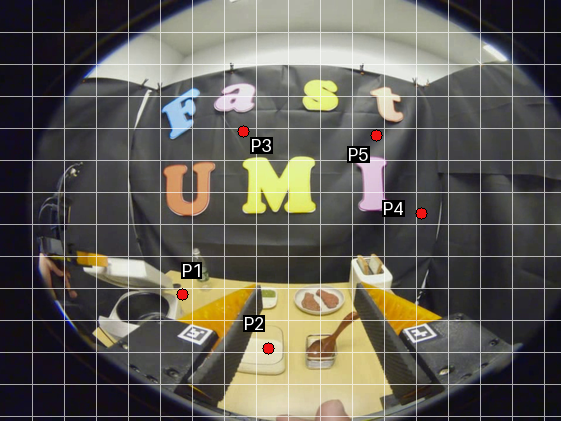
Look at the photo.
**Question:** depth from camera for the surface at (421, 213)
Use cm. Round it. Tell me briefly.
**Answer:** Roughly 81 centimetres.

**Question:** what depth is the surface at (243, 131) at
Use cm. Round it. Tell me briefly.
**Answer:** I'd estimate 89 centimetres.

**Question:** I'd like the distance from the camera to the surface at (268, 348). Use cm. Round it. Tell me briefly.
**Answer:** Somewhere near 38 centimetres.

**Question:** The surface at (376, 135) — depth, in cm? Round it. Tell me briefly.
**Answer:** About 85 centimetres.

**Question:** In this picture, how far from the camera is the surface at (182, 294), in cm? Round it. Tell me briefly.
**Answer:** About 68 centimetres from the camera.

